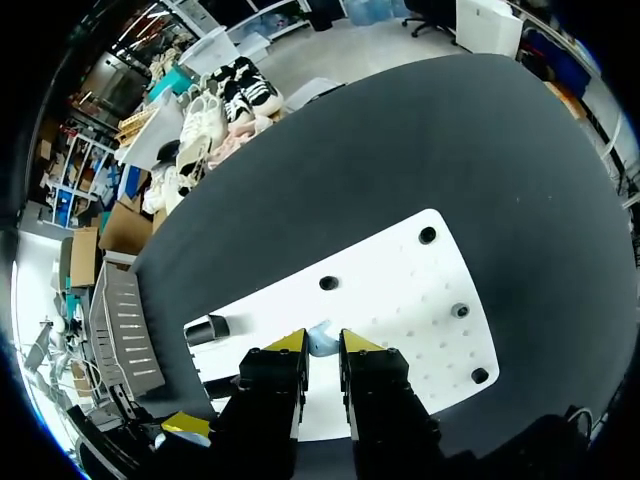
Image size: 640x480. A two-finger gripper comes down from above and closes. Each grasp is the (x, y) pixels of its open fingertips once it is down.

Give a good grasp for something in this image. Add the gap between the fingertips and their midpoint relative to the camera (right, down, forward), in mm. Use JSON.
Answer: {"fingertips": [[214, 308], [245, 340]], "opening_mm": 48, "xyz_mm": [-90, 69, 176]}

